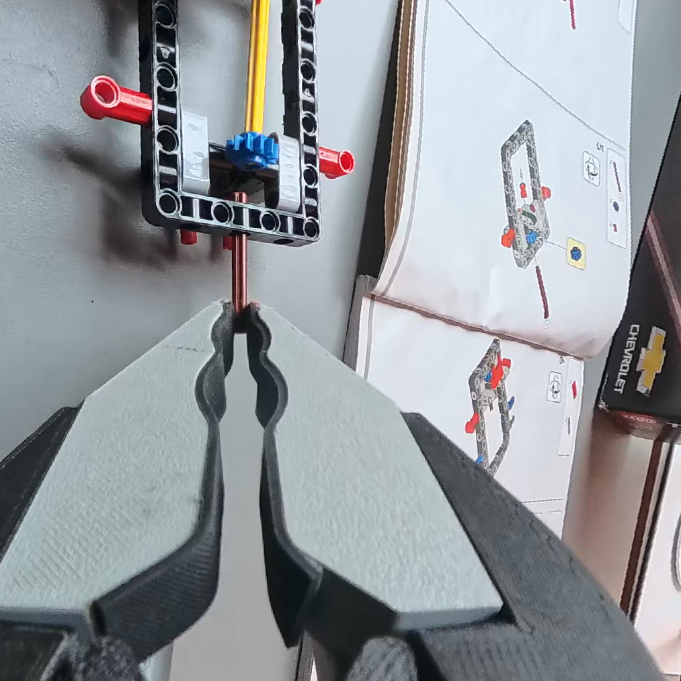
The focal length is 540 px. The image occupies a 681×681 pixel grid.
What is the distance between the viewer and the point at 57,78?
0.438 feet

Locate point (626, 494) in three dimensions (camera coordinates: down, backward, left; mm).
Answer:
(109, -420, -192)

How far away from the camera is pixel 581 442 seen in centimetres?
36.4

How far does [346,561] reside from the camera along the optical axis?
0.070 meters

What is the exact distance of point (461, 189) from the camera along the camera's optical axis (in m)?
0.248

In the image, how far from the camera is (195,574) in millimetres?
67

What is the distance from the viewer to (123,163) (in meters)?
0.147

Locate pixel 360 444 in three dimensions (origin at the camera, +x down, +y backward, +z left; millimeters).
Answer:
(17, -90, -2)

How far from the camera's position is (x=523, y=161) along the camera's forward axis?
0.287m

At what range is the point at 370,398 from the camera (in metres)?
0.102

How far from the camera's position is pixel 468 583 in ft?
0.232

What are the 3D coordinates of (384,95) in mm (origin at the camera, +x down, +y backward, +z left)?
(-96, -223, -14)
